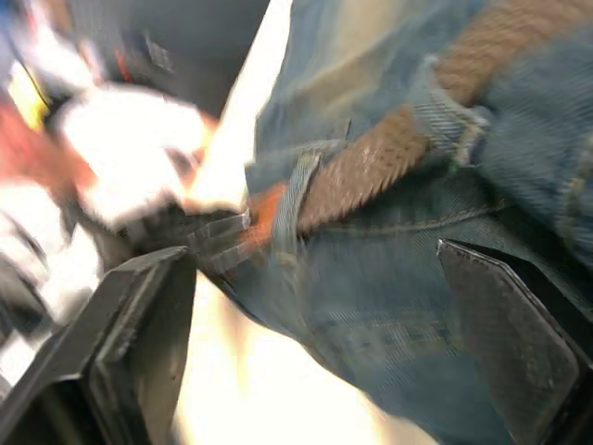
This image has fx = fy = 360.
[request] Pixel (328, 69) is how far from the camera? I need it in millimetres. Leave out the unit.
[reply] 258
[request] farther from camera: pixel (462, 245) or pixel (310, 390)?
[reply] pixel (310, 390)
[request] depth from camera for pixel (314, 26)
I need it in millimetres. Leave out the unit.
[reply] 317
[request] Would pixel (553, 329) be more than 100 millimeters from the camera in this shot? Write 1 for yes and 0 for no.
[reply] 0
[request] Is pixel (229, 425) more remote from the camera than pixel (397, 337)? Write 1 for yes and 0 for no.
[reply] 1
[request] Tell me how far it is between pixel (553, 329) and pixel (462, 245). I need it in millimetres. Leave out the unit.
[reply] 32
